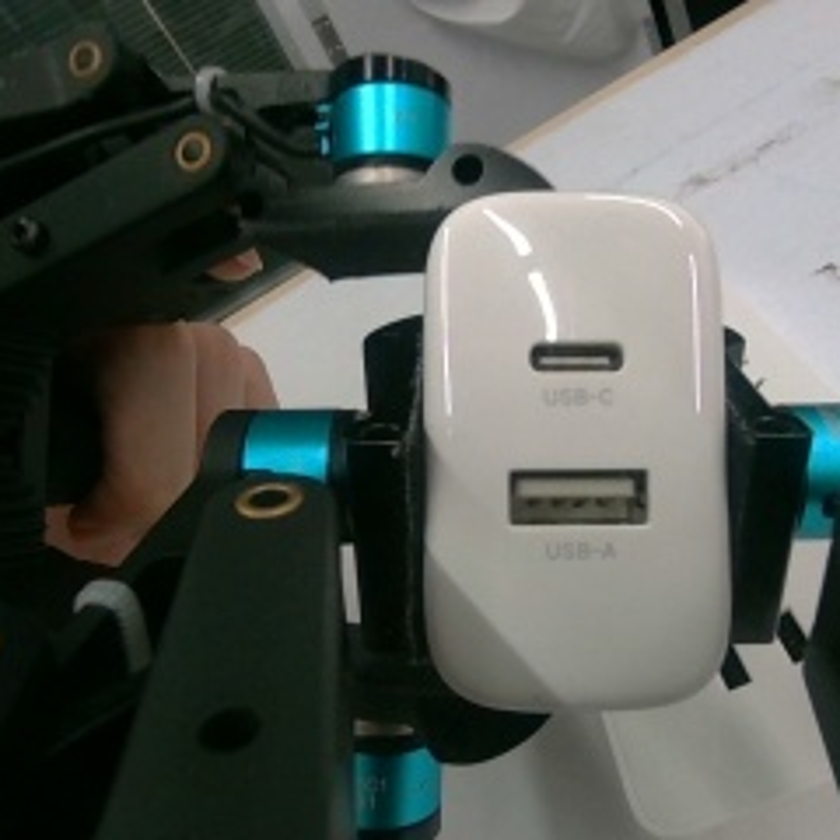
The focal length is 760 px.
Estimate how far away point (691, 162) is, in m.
0.411
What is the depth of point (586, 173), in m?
0.464
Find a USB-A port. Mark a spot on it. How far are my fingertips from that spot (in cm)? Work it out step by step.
Where the fingertips would meet: at (545, 463), depth ≈ 11.2 cm
USB-A port: at (561, 498), depth ≈ 8.4 cm
Ahead = object depth − fingertip depth = 8.4 − 11.2 = -2.8 cm
Right of the fingertips ≈ 0.0 cm
Down from the fingertips ≈ 0.2 cm
Distance = √(ahead² + right² + down²) = √((-2.8)² + 0.0² + 0.2²) = 2.8 cm
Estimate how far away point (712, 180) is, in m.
0.385
